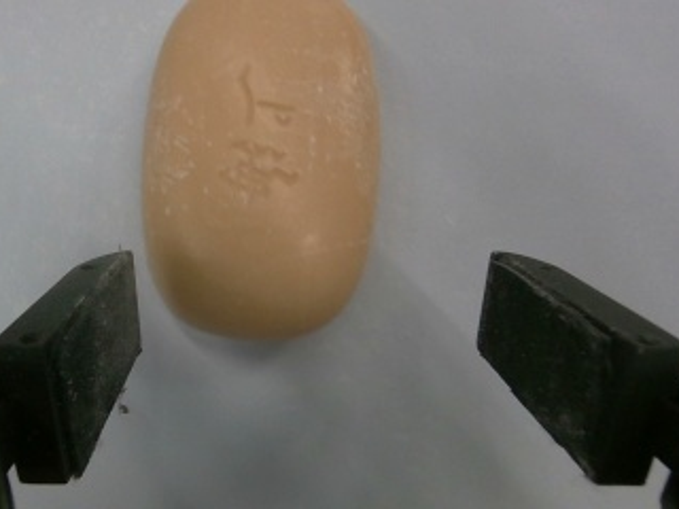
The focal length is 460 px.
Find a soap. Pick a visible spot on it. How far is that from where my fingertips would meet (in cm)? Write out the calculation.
Where the fingertips would meet: pixel (309, 281), depth ~ 11.2 cm
Soap: pixel (262, 143), depth ~ 10.1 cm
Forward = object depth - fingertip depth = 10.1 - 11.2 = -1.1 cm
Right of the fingertips ~ -1.1 cm
Down from the fingertips ~ -3.1 cm
Straight-line distance = sqrt(forward**2 + right**2 + down**2) = sqrt((-1.1)**2 + (-1.1)**2 + (-3.1)**2) = 3.5 cm
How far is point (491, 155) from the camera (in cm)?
12.8
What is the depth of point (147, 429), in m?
0.121
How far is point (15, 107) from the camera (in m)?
0.129
